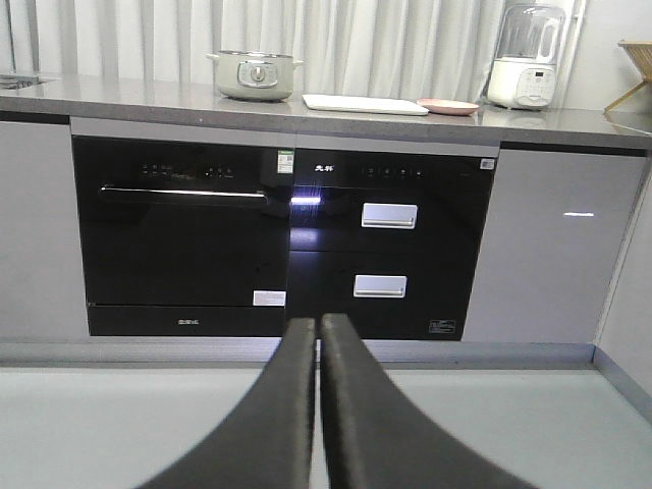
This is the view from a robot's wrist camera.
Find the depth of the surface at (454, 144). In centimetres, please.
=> 142.9 cm or so.
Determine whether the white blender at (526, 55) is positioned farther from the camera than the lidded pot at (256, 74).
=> yes
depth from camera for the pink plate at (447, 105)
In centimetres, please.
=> It's about 167.1 cm away.
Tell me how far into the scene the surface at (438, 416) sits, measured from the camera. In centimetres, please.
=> Depth: 148.3 cm.
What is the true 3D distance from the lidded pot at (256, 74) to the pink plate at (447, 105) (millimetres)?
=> That's roughly 642 mm.
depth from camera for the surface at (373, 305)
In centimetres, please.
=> Close to 160.1 cm.
